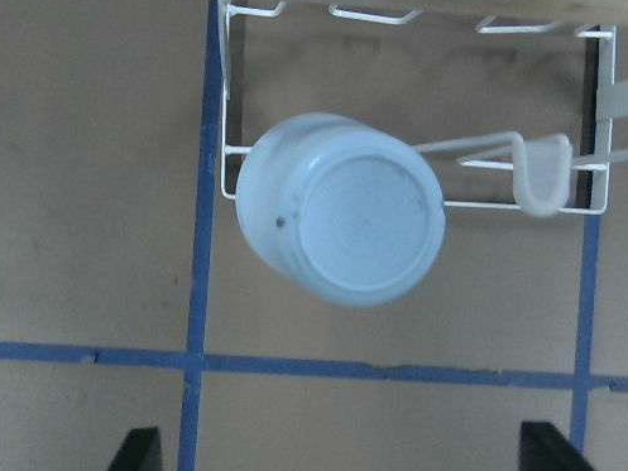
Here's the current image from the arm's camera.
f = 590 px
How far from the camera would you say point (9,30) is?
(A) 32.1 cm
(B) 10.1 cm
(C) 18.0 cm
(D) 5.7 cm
(A)

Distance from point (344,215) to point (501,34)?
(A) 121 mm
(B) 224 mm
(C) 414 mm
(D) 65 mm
(B)

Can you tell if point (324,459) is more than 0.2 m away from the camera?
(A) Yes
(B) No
(A)

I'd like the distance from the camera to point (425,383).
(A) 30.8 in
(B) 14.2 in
(B)

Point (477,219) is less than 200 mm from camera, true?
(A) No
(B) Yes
(A)

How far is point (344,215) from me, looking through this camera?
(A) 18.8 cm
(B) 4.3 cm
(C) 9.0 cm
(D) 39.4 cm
(A)

